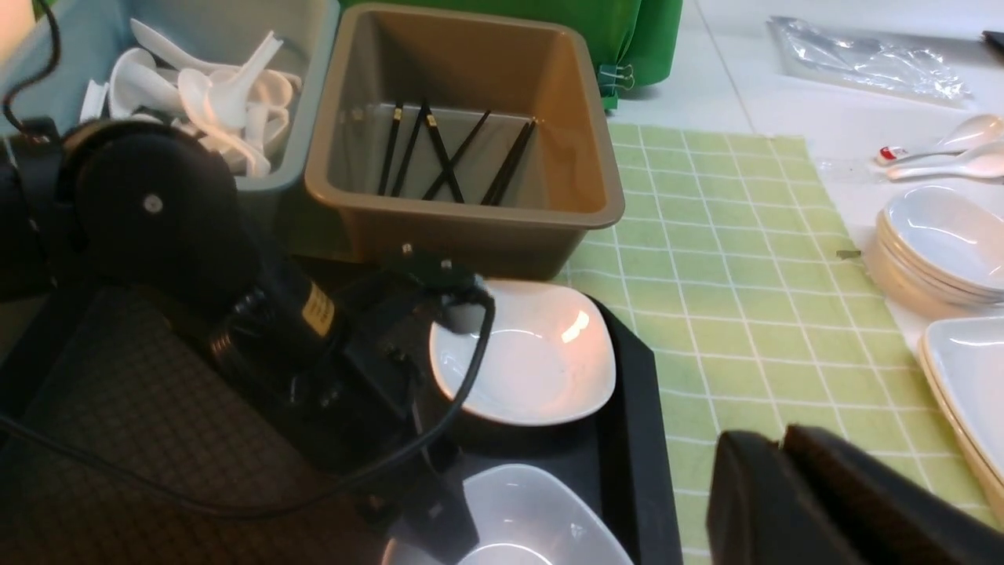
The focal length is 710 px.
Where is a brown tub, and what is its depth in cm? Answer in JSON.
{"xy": [471, 228], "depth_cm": 49.4}
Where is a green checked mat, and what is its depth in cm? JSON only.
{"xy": [729, 260], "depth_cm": 63.9}
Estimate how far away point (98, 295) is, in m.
0.517
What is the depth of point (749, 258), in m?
0.644
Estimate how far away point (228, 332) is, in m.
0.273
